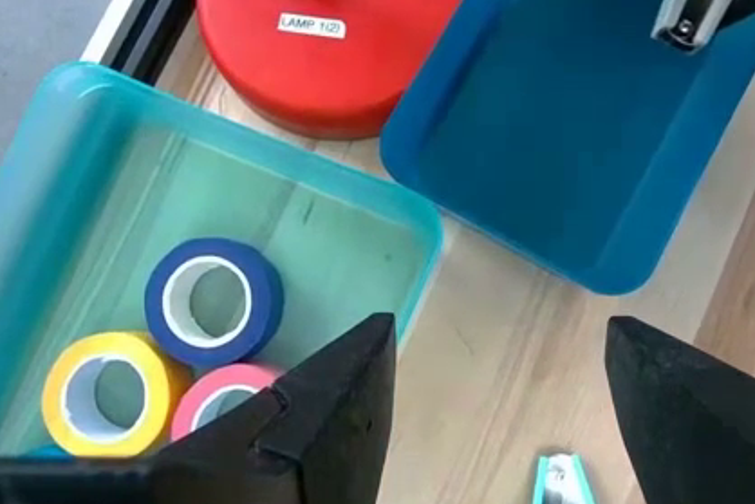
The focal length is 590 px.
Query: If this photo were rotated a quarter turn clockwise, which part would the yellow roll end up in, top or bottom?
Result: top
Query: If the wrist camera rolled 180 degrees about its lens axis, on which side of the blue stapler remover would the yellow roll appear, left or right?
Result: right
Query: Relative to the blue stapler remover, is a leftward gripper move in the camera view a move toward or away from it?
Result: away from
